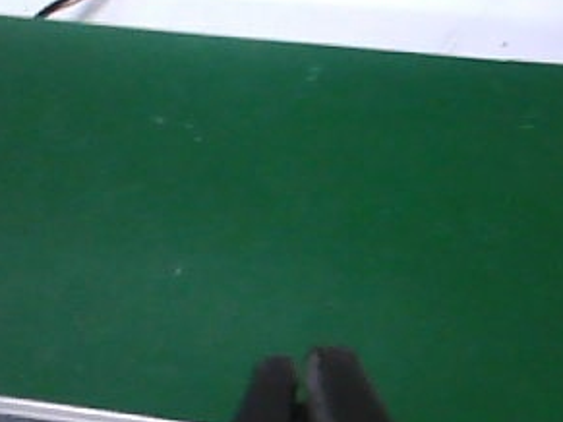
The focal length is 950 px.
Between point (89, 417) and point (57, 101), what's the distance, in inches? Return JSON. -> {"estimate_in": 4.7}
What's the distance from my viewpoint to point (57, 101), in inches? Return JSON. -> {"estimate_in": 14.0}
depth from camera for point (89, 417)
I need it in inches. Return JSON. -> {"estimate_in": 12.0}
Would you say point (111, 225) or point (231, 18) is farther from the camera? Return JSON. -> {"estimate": "point (231, 18)"}
